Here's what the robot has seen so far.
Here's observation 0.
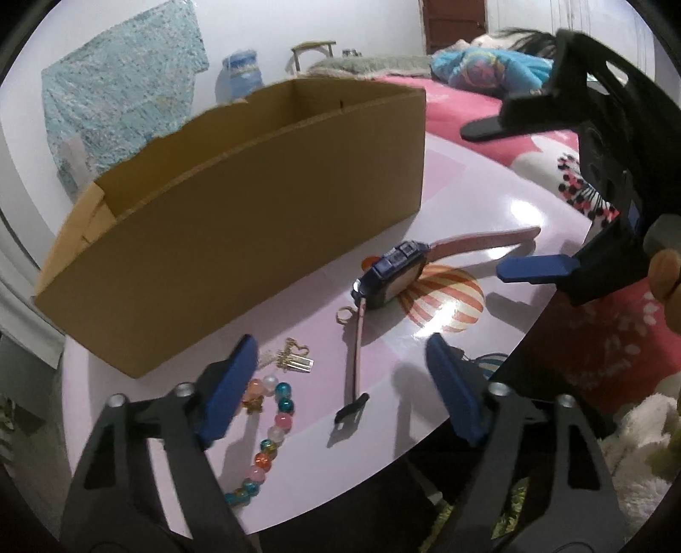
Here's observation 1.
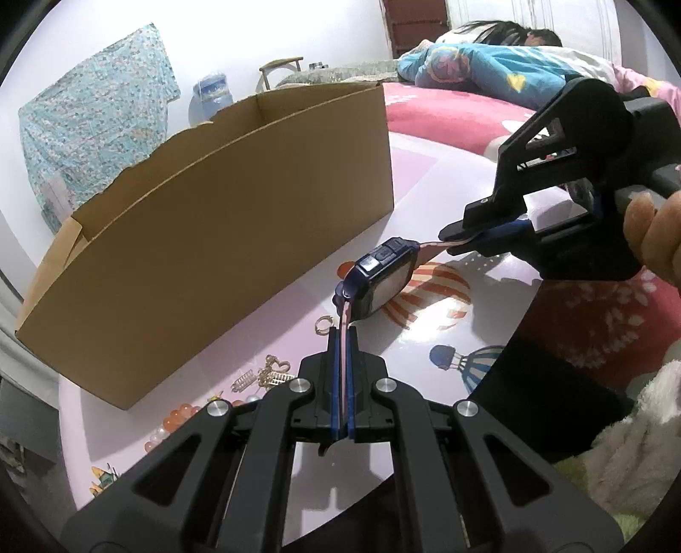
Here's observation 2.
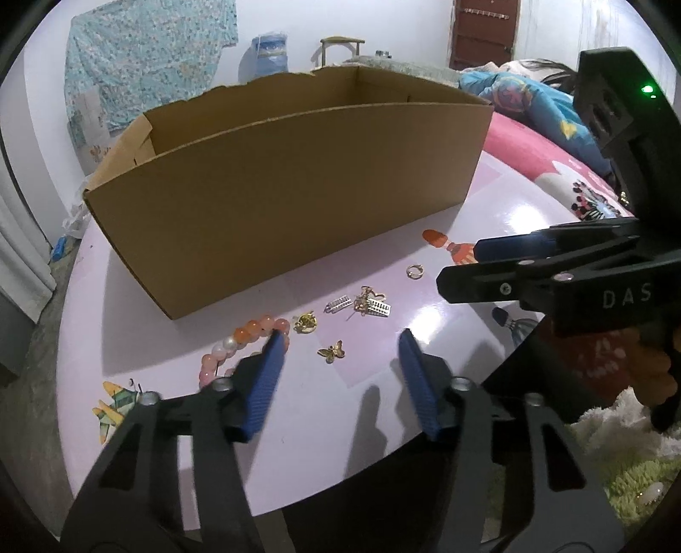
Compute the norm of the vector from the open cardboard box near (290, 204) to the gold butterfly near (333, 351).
roughly 9.1 centimeters

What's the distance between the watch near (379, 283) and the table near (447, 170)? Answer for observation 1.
roughly 18.6 centimeters

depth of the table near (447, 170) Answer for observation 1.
roughly 24.1 centimeters

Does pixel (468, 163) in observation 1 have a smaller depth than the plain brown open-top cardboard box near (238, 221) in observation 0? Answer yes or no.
no

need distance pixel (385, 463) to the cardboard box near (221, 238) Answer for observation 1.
roughly 14.4 centimeters

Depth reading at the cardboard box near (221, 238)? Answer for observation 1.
roughly 13.1 centimeters

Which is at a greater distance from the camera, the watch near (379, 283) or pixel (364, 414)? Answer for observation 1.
the watch near (379, 283)

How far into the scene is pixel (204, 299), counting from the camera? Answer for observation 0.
roughly 15.1 centimeters

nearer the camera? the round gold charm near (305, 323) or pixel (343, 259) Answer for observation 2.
the round gold charm near (305, 323)

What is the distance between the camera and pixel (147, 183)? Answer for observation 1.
roughly 23.9 centimeters

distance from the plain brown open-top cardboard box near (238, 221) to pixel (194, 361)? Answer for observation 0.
roughly 10.9 centimeters

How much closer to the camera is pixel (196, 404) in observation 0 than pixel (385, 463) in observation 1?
3.6 centimeters

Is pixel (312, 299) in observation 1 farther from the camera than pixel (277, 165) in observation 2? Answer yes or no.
yes

